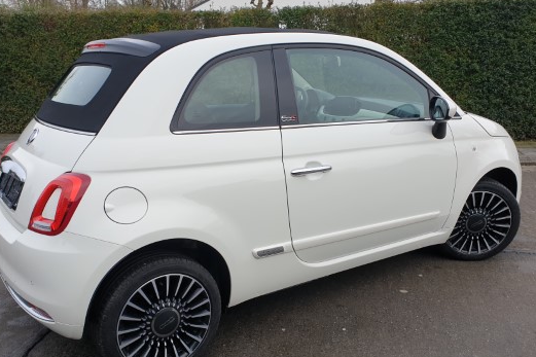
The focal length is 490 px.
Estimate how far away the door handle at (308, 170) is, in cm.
224.7
